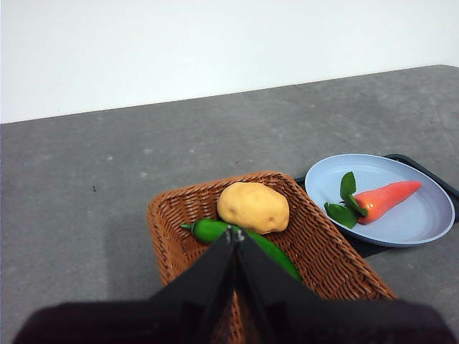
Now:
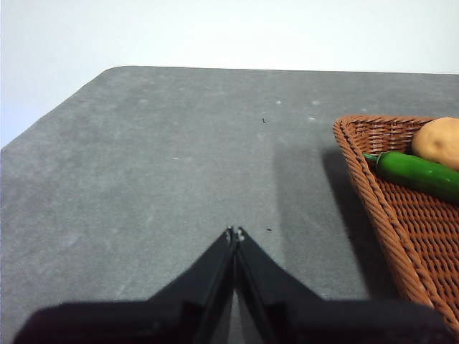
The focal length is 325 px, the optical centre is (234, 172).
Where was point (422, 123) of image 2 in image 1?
[224, 185]
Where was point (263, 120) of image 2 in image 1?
[93, 189]
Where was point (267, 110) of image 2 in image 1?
[98, 172]
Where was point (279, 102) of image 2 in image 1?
[110, 157]
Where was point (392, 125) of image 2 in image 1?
[201, 193]
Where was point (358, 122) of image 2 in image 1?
[171, 198]
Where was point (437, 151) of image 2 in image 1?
[233, 216]
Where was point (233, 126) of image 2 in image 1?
[60, 206]
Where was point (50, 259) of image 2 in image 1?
out of view
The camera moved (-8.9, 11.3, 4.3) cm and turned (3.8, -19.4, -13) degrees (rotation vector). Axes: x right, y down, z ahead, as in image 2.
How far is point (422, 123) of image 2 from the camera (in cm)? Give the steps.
Match in image 1: (224, 185)
Lens distortion: small
Without the rotation = (224, 185) rotated by (-3.8, 19.4, 13) degrees = (331, 218)
Parallax in y = 218 − 123 = 95 px
Pixels from centre = 218 − 172 = 46 px
Depth = (focal length × move down − pixels from centre × move ahead) ÷ parallax = (325 × 11.3 − 46 × 4.3) ÷ 95 = (3672.5 − 197.8) ÷ 95 = 3474.7 ÷ 95 = 36.6 cm
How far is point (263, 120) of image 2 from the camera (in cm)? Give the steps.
Match in image 1: (93, 189)
Lens distortion: small
Without the rotation = (93, 189) rotated by (-3.8, 19.4, 13) degrees = (207, 191)
Parallax in y = 191 − 120 = 71 px
Pixels from centre = 191 − 172 = 19 px
Depth = (focal length × move down − pixels from centre × move ahead) ÷ parallax = (325 × 11.3 − 19 × 4.3) ÷ 71 = (3672.5 − 81.7) ÷ 71 = 3590.8 ÷ 71 = 50.6 cm
